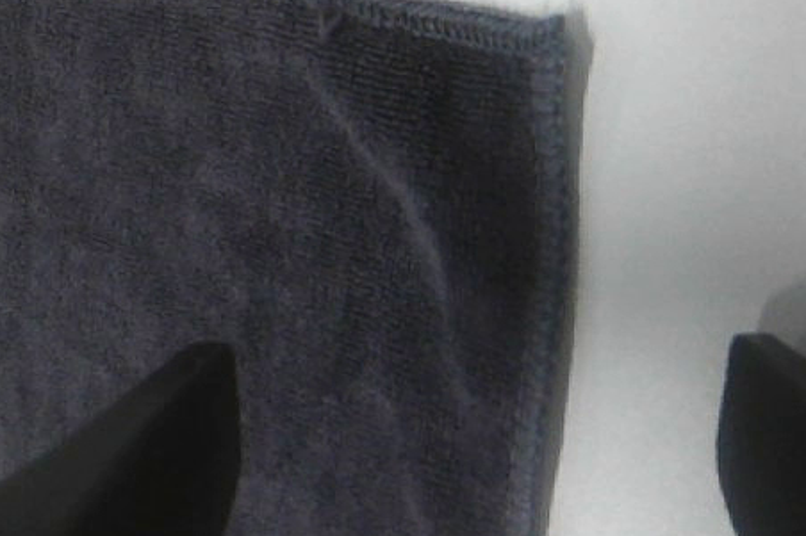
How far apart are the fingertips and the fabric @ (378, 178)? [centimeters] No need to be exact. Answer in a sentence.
The fabric @ (378, 178) lies roughly 5cm from the fingertips.
